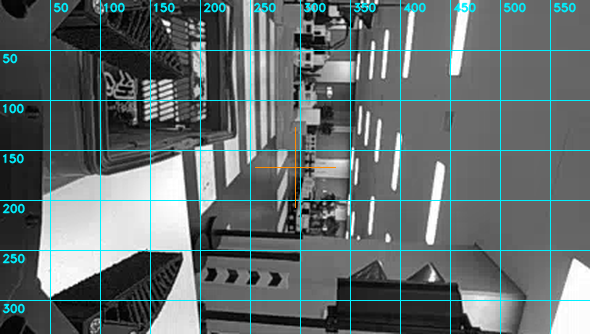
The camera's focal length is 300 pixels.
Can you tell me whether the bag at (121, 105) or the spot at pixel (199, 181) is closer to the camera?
The bag at (121, 105) is closer.
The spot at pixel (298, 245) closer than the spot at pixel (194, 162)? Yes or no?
No.
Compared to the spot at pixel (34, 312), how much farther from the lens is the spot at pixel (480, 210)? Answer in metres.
The spot at pixel (480, 210) is 2.95 meters farther back.
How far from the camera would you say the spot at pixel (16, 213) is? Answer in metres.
Its depth is about 0.12 meters.
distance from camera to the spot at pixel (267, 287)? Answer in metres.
Depth: 2.56 meters.
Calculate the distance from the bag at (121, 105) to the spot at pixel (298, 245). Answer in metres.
It's about 2.88 meters.
